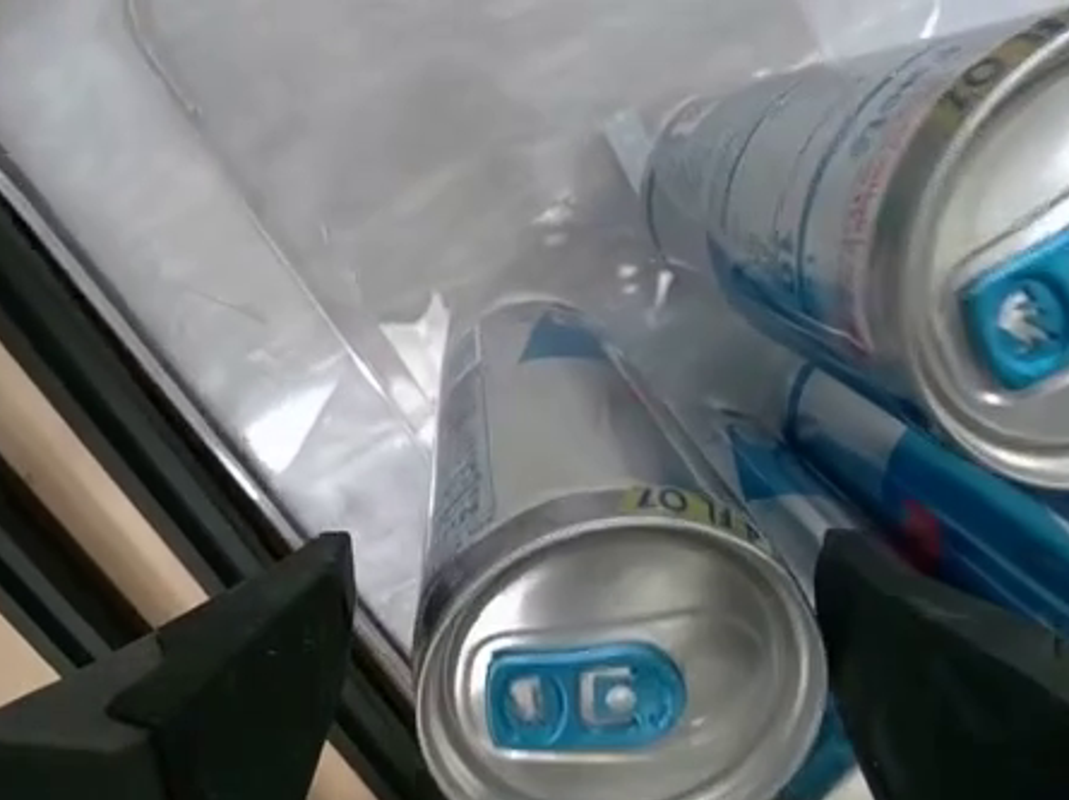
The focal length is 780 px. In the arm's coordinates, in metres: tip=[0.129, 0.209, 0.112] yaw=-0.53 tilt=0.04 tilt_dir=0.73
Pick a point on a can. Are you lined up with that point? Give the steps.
Can: at (616, 625)
Going straight down, the gripper lands at: (589, 576)
Error right in the picture ≈ 0.002 m
Error up in the picture ≈ 0.000 m
Picture right, in the arm's axes = (cos(yaw), sin(yaw)) = (cos(-0.53), sin(-0.53)) = (0.863, -0.506)
Picture up, in the arm's axes = (-sin(yaw), cos(yaw)) = (0.506, 0.863)
Move = error right × picture right + error up × picture up = 0.002 × (0.863, -0.506) + 0.000 × (0.506, 0.863) = (0.002, -0.001) m
Goal = tip + move = (0.129, 0.209) + (0.002, -0.001) = (0.131, 0.208) m
Distance to move = √(0.002² + (-0.001)²) = 0.002 m
Lined up (within 0.02 m)? 0.002 < 0.02, so yes
